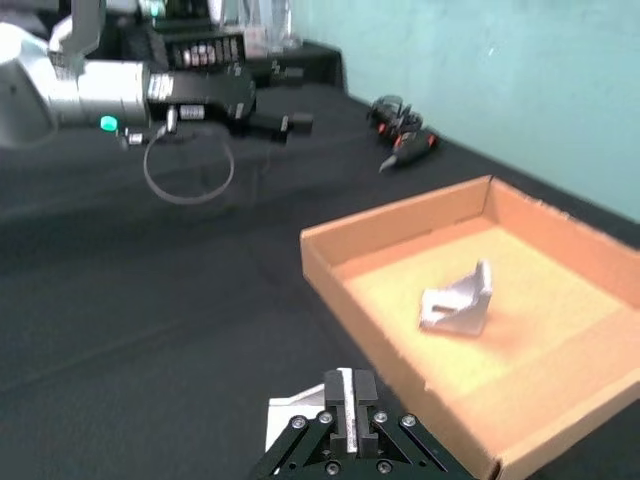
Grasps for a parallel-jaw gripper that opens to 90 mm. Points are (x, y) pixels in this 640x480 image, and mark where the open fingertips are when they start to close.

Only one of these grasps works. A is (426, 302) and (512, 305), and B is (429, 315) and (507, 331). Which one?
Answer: A

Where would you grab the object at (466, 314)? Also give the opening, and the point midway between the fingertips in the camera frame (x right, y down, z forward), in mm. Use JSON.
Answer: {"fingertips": [[459, 350], [464, 270]], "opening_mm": 81, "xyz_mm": [99, 45, 272]}

